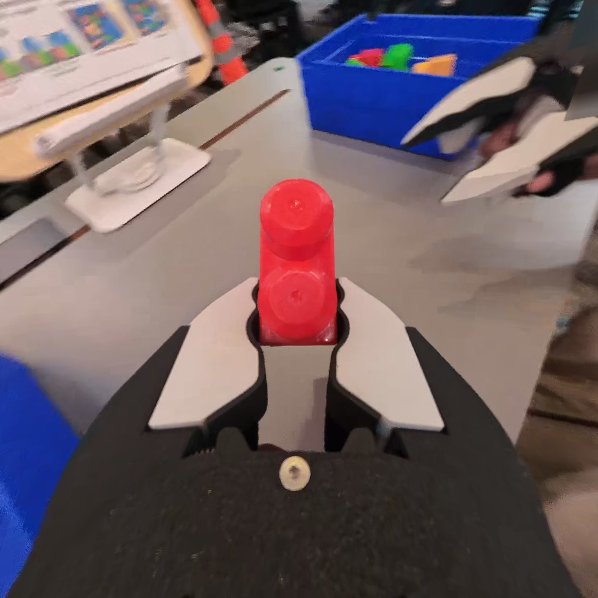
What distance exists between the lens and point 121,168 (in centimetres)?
47.2

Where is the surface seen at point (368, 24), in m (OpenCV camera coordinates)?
(0.129, -0.507, 0.463)

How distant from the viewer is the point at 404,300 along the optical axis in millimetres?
270

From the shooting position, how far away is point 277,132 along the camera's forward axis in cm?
48.5

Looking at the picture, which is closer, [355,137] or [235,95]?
[355,137]

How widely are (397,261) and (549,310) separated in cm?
14.9

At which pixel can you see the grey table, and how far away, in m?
(129, 307), 0.310 m

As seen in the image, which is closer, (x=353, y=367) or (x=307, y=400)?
(x=353, y=367)

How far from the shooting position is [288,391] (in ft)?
0.777

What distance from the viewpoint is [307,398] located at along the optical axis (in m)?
0.231

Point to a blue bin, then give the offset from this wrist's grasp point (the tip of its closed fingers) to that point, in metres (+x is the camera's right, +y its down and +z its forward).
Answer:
[372, 93], offset (0.107, -0.287, 0.219)

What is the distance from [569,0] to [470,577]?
79.14 inches

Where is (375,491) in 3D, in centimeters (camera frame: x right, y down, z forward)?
(1.4, 3.6, 4.7)

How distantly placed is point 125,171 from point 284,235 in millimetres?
526

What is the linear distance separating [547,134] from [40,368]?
0.506m

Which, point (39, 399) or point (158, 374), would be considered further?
point (39, 399)

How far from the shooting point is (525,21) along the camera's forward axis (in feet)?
1.192

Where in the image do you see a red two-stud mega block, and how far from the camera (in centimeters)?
(296, 258), 9.6 centimeters

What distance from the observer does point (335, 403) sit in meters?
0.072

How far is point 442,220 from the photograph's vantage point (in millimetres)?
320
